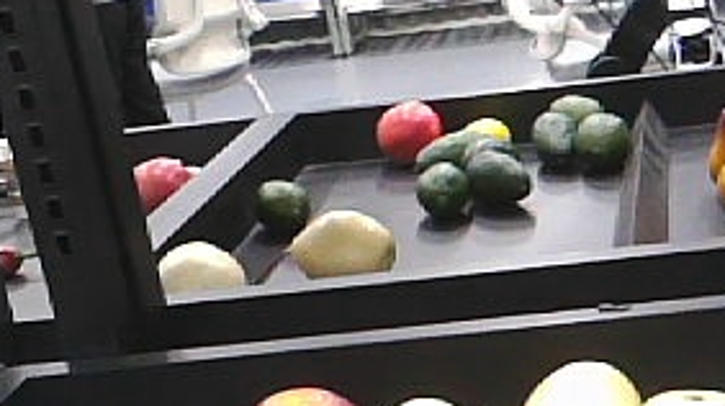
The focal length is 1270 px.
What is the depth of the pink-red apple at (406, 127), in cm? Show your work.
True size ≈ 7.6 cm
Endpoints: (384, 152), (426, 106)
Size in the image = √((426 − 384)² + (152 − 106)²) = 62 px
Distance from the camera = focal length × true size / size in the image = 1270 × 7.6 / 62 = 155.7 cm
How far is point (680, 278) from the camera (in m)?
0.930
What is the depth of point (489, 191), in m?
1.328
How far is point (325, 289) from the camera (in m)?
0.940
